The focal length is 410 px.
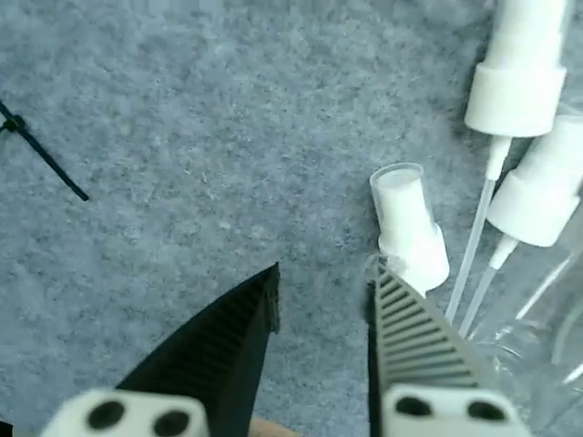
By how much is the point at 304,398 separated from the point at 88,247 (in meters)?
0.133

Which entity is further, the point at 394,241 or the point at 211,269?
the point at 211,269

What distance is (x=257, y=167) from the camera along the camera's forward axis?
0.477ft

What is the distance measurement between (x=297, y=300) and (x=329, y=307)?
14 mm

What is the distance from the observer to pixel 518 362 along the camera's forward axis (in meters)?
0.191

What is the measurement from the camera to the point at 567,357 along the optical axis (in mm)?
186

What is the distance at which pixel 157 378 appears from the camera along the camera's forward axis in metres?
0.087

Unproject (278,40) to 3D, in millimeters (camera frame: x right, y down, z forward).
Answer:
(-4, -53, 122)

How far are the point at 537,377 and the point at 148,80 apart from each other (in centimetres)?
21.2

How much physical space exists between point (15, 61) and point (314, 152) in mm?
101

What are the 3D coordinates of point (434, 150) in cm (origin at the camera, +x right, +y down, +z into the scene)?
(4.8, -2.3, 13.7)

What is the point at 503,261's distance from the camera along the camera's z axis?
0.483ft

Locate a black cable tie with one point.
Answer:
(45, 154)

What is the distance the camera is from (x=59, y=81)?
134mm

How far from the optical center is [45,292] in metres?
0.189

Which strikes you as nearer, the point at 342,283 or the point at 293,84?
the point at 293,84

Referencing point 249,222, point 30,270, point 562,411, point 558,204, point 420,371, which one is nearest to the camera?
point 420,371

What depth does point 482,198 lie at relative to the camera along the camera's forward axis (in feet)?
0.475
